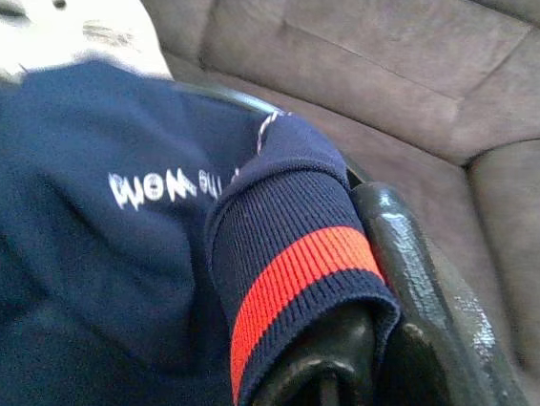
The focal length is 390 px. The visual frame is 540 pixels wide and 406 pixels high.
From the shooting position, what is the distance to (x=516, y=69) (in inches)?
32.05

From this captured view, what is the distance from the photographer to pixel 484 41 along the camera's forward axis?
0.802 meters

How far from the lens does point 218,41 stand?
33.84 inches

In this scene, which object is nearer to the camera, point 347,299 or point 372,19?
point 347,299

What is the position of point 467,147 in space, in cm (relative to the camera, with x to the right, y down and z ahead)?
(46.4, -13.0, 89.2)

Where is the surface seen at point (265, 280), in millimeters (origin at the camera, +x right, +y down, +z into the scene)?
(-1, 12, 61)

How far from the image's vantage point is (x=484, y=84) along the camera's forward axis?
0.828 metres

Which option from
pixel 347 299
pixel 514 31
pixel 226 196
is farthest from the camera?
pixel 514 31

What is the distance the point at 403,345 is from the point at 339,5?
2.846 feet

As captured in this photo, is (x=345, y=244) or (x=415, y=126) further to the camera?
(x=415, y=126)

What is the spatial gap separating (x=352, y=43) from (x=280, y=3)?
0.174 m

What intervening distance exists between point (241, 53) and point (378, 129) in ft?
1.163

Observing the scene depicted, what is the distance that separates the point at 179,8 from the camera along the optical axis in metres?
0.841

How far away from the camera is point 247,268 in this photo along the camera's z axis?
6.5 centimetres

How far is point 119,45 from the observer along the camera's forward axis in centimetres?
61.4

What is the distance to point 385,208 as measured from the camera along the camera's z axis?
0.234ft

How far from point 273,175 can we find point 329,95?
0.833 meters

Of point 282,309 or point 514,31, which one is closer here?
point 282,309

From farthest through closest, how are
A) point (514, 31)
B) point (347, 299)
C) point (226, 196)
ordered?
point (514, 31)
point (226, 196)
point (347, 299)

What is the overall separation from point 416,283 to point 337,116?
85.3 centimetres

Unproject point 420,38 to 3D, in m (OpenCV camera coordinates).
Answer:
(0.317, -0.346, 0.805)

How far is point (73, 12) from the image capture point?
55.9 cm

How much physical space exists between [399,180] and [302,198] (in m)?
0.757
